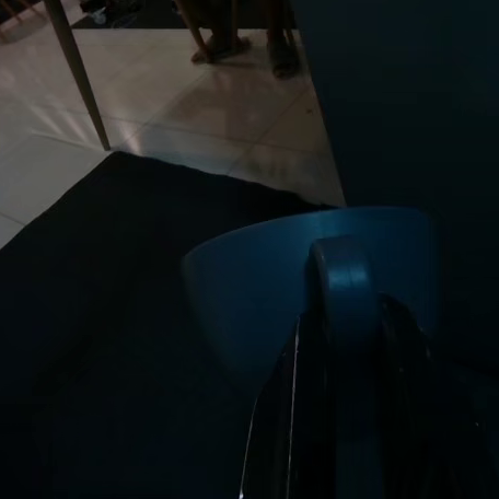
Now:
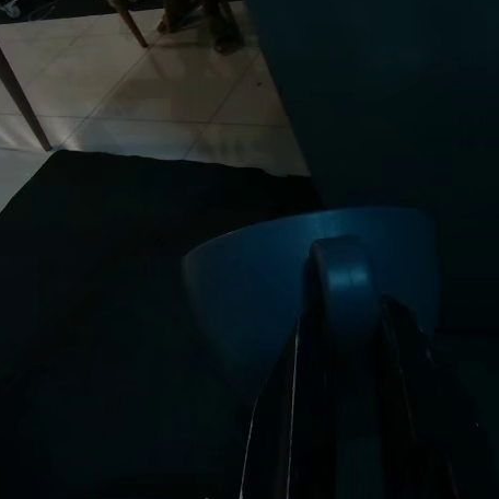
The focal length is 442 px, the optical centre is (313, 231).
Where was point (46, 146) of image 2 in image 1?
[106, 146]
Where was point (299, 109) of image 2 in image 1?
[333, 150]
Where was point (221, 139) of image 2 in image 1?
[266, 160]
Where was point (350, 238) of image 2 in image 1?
on the gripper
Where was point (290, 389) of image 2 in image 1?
on the gripper
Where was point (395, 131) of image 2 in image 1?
[428, 183]
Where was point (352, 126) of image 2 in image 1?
[385, 172]
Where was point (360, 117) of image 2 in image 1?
[394, 165]
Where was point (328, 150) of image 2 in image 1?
[359, 192]
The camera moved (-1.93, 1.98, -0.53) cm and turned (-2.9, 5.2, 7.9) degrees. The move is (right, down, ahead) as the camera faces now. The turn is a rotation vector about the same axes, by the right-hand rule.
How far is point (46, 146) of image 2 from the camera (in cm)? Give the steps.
Match in image 1: (106, 146)
Lens distortion: small
Corrected for the turn = (106, 146) rotated by (2.9, -5.2, -7.9) degrees = (40, 152)
Parallax in x = 40 − 46 = -6 px, too small to triangulate
Estimated depth ≈ 148.8 cm
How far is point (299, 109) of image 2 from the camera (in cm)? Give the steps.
Match in image 1: (333, 150)
Lens distortion: small
Corrected for the turn = (333, 150) rotated by (2.9, -5.2, -7.9) degrees = (280, 127)
Parallax in x = 280 − 299 = -19 px
Pixels from centre = 280 − 313 = -33 px
Depth = (focal length × move right − pixels from centre × move ahead) / parallax = (442 × (-1.93) − (-33) × (-0.53)) / (-19) = (-853.06 − 17.49) / (-19) = -870.55 / (-19) = 45.8 cm
